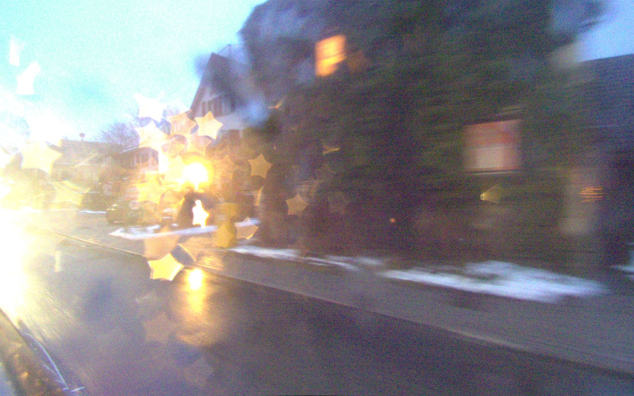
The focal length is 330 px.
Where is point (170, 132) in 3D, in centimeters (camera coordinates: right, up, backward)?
(-1496, 659, -3480)

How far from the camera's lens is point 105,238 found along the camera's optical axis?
13.7m

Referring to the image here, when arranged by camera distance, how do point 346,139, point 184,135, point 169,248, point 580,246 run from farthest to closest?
point 184,135
point 169,248
point 346,139
point 580,246

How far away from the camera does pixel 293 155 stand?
874 cm

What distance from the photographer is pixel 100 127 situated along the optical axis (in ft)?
166

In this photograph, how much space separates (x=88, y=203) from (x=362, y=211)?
45.5m

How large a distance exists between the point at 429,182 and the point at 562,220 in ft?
7.49

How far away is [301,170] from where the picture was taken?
892cm

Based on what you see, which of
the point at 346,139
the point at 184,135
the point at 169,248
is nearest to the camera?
the point at 346,139

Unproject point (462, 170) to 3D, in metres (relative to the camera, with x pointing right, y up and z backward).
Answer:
(2.81, 0.48, -6.13)

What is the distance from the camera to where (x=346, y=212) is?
7621mm

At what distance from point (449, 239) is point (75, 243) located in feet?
44.0

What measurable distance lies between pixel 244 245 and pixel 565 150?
7.36 metres

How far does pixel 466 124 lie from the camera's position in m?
6.17

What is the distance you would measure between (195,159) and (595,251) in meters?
24.2

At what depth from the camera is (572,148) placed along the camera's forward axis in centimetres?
568

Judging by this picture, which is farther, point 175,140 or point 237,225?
point 175,140

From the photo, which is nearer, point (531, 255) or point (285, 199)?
point (531, 255)

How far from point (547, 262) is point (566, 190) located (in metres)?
1.25

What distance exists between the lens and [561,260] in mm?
5690

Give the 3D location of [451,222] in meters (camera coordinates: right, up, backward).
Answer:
(2.74, -0.50, -6.48)

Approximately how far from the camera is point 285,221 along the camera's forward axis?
8.64 meters

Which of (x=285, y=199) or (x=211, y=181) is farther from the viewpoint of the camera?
(x=211, y=181)
